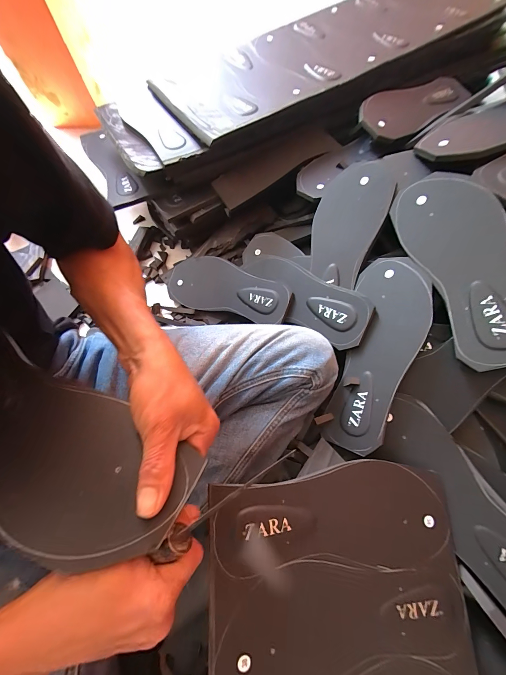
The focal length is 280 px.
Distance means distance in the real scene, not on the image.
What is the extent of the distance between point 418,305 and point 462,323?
0.050 m

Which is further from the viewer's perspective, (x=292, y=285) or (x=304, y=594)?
(x=292, y=285)

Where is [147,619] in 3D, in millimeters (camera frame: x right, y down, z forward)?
(-65, 173, 174)

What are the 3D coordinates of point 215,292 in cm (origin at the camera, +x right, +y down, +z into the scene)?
(-6.7, -8.0, 51.0)

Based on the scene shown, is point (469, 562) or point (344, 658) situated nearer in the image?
point (344, 658)

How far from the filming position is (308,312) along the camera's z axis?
0.426 metres

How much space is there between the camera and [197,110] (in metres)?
0.498

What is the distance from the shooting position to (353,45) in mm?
541

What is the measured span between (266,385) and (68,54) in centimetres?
96.8

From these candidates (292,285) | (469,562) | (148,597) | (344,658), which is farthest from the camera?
(292,285)

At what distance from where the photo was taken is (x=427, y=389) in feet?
1.129

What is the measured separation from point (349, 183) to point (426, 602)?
51.3 centimetres

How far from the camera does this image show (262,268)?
0.489 m

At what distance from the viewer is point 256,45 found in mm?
579

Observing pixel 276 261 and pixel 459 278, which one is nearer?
pixel 459 278

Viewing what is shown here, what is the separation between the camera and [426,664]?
267 mm

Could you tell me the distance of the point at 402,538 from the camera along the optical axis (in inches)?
11.56

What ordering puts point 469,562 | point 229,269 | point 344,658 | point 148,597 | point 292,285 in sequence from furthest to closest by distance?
point 229,269, point 292,285, point 469,562, point 344,658, point 148,597

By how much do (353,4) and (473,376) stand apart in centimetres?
83.7

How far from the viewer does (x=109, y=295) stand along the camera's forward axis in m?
0.266

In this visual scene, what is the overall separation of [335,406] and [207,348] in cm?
18.6

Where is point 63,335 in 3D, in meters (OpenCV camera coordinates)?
(-0.255, -0.003, 0.381)

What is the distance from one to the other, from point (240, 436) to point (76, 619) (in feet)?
0.693
